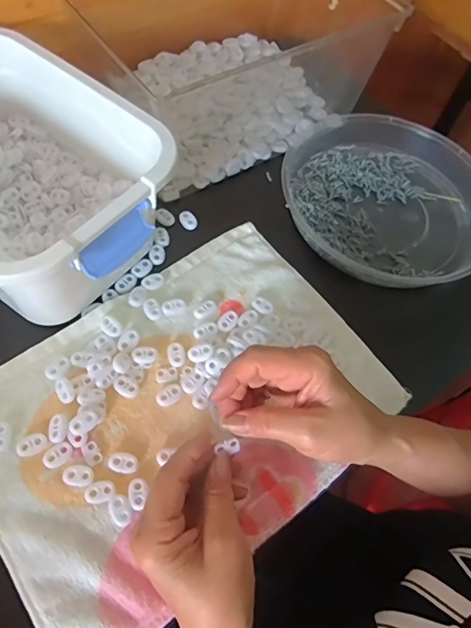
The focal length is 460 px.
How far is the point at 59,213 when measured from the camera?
1.488 feet

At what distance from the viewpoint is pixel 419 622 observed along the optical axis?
11.40 inches

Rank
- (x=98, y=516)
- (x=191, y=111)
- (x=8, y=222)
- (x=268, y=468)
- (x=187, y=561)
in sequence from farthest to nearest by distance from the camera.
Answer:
1. (x=191, y=111)
2. (x=8, y=222)
3. (x=268, y=468)
4. (x=98, y=516)
5. (x=187, y=561)

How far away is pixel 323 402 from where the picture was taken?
311 mm

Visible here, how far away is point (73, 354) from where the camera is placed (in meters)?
0.392

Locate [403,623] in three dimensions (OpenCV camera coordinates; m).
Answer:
(0.106, 0.195, 0.297)

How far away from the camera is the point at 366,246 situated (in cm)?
49.6

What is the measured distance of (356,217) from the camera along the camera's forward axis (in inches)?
20.13

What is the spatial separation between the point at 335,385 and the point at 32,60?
38.5 cm

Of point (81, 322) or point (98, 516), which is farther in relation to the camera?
point (81, 322)

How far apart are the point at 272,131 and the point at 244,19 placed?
0.217 m

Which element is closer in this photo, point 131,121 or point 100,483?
point 100,483

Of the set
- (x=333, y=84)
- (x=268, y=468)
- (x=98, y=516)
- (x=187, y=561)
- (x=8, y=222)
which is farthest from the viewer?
(x=333, y=84)

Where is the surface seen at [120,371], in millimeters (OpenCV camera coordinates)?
(-97, 48, 386)

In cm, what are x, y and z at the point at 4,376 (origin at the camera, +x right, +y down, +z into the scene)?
(-19.2, 5.2, 37.9)

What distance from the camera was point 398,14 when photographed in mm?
477

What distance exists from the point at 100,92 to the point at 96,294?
175 mm

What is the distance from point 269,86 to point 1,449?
506mm

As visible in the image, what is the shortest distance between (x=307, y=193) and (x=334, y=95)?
178 millimetres

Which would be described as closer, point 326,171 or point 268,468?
point 268,468

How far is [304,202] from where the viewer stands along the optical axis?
505 millimetres

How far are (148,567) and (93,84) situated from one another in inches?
14.70

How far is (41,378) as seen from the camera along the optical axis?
38.2cm
